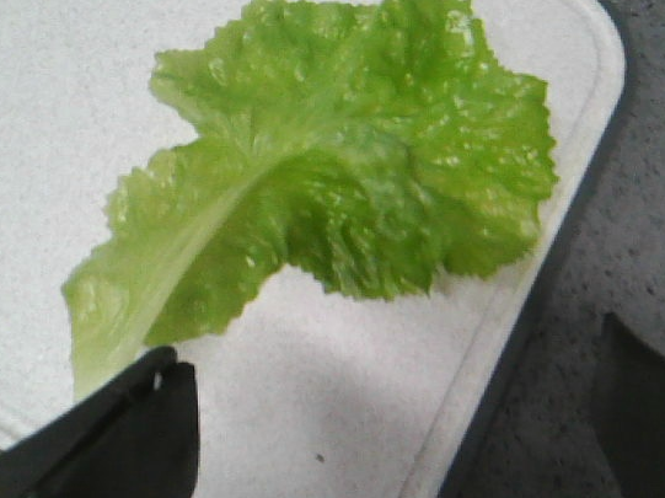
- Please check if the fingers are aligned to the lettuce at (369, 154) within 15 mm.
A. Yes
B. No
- B. No
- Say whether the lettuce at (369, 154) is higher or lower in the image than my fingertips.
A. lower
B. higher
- B. higher
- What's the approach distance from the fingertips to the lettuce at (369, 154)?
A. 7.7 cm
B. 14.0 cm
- A. 7.7 cm
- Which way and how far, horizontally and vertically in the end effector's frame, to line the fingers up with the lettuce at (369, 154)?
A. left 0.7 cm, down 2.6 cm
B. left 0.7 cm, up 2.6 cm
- B. left 0.7 cm, up 2.6 cm
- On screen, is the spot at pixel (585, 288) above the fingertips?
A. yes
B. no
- A. yes
